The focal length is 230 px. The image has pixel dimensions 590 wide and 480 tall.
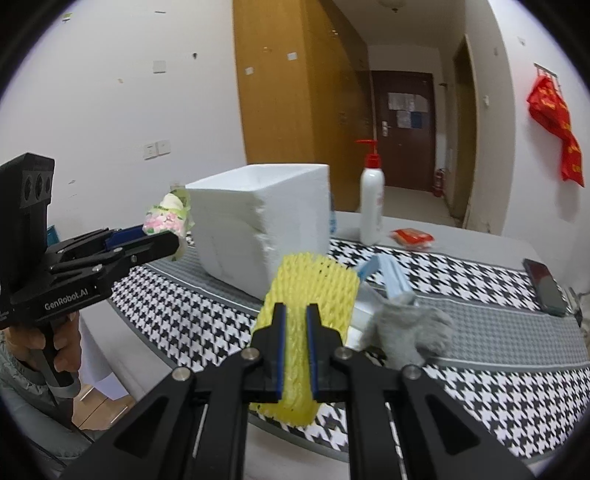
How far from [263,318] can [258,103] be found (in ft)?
5.492

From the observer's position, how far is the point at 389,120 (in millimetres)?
2982

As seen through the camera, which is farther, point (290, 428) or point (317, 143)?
point (317, 143)

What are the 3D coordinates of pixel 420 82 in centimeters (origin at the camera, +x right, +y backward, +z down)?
(196.6, -238.3, -263.8)

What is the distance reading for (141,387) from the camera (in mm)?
184

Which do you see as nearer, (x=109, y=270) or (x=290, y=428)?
(x=109, y=270)

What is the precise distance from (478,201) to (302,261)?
6.500ft

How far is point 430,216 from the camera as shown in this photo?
7.827 feet

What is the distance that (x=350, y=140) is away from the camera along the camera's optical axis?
6.890ft

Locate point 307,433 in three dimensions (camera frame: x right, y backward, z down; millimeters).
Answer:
(11, -151, 160)

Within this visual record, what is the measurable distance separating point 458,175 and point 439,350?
9.104 feet

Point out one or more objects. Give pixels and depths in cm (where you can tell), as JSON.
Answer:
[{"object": "box", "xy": [265, 222], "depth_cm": 24.9}, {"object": "houndstooth-covered table", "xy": [479, 295], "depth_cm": 25.9}, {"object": "yellow foam net sleeve", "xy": [313, 284]}, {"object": "white pump bottle", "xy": [370, 207], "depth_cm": 38.5}, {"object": "dark phone", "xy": [545, 284]}, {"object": "red packet", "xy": [412, 236], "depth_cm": 39.3}]

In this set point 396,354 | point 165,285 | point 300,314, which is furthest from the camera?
point 165,285

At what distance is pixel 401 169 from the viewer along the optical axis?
10.853ft

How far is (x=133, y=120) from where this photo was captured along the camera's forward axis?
79.7 centimetres

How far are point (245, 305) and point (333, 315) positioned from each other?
207mm

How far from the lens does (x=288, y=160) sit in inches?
59.30

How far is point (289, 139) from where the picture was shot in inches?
55.83
